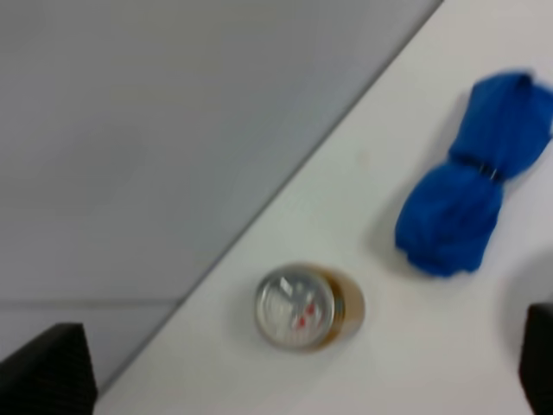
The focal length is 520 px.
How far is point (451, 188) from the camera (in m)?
0.355
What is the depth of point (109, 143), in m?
0.277
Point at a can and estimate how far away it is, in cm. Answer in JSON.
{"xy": [307, 306], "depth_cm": 36.4}
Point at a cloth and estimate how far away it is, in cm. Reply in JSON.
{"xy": [471, 208], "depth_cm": 35.3}
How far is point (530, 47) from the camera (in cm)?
40.1
